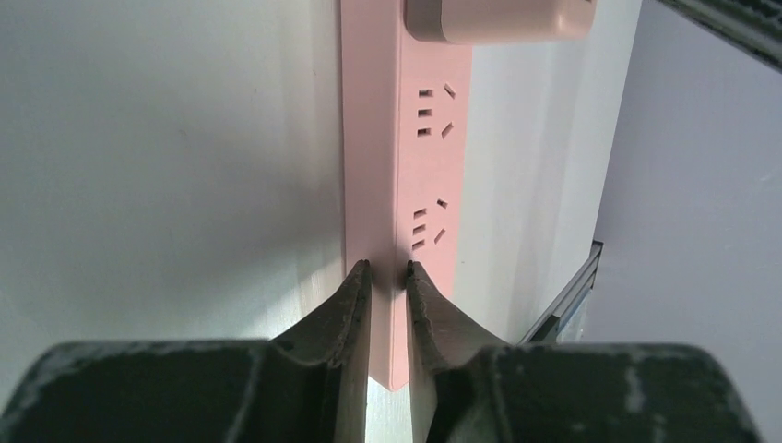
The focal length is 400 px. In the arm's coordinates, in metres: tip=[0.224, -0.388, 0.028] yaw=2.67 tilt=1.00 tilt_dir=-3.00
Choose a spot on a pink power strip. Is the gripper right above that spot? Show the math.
Pink power strip: at (406, 74)
Where the gripper would land: (346, 254)
Gap right in the picture ≈ -0.001 m
Gap up in the picture ≈ 0.069 m
Picture right, in the arm's axes = (cos(yaw), sin(yaw)) = (cos(2.67), sin(2.67)) = (-0.891, 0.454)
Picture up, in the arm's axes = (-sin(yaw), cos(yaw)) = (-0.454, -0.891)
Move = gap right · picture right + gap up · picture up = -0.001 · (-0.891, 0.454) + 0.069 · (-0.454, -0.891) = (-0.030, -0.062) m
New position = tip + move = (0.224, -0.388) + (-0.030, -0.062) = (0.194, -0.450) m
Distance to move = √((-0.030)² + (-0.062)²) = 0.069 m
Lined up (within 0.02 m)? 0.069 ≥ 0.02, so no
